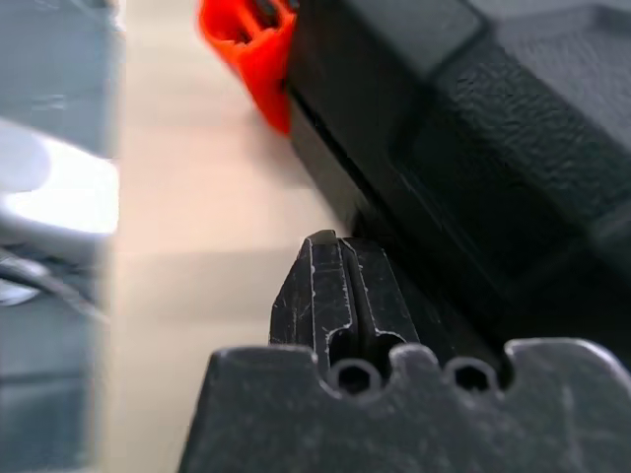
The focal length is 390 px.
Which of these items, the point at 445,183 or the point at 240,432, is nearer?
the point at 240,432

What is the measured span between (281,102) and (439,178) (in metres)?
0.056

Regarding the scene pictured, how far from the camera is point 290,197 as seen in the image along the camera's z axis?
0.364 ft

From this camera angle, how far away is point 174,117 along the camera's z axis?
123mm

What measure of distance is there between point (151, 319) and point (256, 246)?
0.103 feet

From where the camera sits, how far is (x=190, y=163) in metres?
0.116

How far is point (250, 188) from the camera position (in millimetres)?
112

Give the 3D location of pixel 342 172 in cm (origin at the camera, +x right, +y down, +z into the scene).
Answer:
(0.7, -1.4, 8.9)

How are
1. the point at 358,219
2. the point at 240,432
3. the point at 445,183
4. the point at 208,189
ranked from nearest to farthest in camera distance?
the point at 240,432, the point at 445,183, the point at 358,219, the point at 208,189

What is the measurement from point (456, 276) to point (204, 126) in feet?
0.300

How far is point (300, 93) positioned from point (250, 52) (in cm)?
1.4

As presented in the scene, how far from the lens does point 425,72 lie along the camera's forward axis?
0.061 metres

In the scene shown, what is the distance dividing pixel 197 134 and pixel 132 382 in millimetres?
73

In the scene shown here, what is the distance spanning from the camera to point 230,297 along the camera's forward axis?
9.7 cm

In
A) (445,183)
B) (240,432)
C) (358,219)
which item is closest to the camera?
(240,432)

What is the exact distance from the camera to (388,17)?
65 mm

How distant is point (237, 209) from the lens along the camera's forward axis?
0.109 meters

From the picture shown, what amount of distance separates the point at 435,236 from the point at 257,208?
0.057 metres

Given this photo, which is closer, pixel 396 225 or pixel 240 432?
pixel 240 432

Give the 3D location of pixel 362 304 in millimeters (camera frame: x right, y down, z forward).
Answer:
(8, 12, 64)

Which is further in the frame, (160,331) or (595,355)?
(160,331)

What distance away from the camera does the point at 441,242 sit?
0.065 m

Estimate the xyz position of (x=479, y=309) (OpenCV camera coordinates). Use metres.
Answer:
(0.028, 0.013, 0.064)
